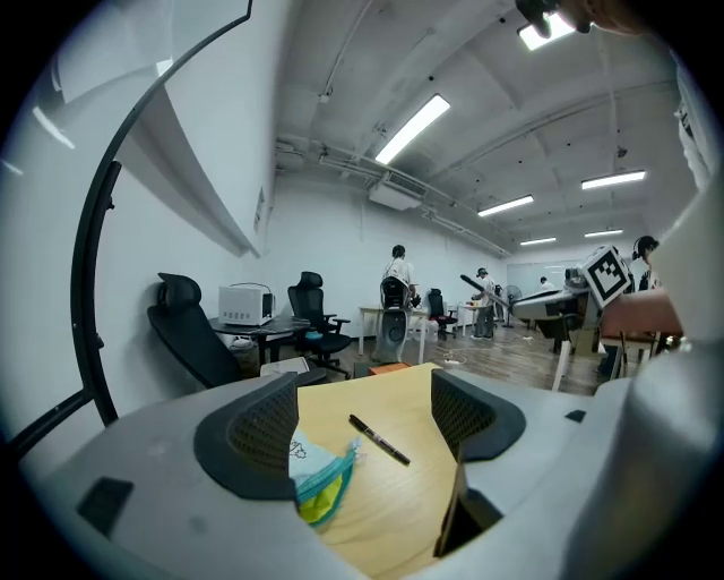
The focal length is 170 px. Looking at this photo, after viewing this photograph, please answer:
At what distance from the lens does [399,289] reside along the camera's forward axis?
1929 millimetres

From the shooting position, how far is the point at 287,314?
271.4cm

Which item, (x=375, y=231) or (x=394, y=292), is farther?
(x=375, y=231)

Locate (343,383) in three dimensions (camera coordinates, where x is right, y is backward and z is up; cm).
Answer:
(-5.9, -42.2, -25.5)

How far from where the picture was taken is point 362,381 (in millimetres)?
441

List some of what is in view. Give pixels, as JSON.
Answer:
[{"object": "pouch", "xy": [315, 479]}]

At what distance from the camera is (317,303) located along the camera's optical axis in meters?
2.053

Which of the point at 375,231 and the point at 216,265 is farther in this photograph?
the point at 375,231

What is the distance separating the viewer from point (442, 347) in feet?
9.683

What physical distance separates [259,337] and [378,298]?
2536 millimetres

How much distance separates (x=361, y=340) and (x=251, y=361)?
5.045ft

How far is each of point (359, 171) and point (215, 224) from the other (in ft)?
8.367

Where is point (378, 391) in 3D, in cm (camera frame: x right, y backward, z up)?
(3.3, -39.4, -26.1)

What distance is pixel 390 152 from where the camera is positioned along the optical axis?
1.879 metres

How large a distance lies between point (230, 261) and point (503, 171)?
492.1 centimetres

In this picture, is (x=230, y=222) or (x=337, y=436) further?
(x=230, y=222)

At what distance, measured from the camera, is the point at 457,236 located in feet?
15.067

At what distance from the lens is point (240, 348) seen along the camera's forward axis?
1.430 metres
